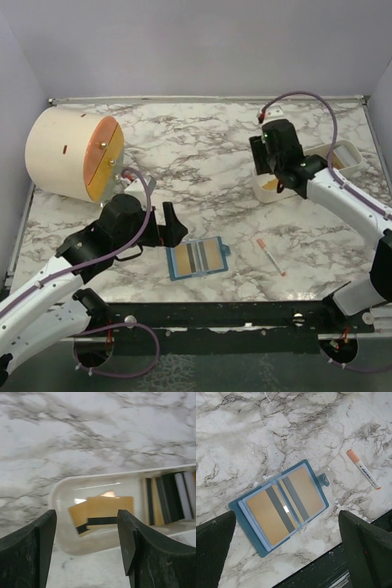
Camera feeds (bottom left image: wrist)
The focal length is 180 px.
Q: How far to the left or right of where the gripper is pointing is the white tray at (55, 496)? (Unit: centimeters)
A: Left 5.8 cm.
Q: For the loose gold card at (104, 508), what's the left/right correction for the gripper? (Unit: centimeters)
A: Right 2.5 cm.
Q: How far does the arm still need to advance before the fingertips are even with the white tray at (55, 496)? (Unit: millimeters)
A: Roughly 103 mm.
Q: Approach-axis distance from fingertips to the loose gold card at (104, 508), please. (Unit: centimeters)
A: Roughly 9.4 cm.
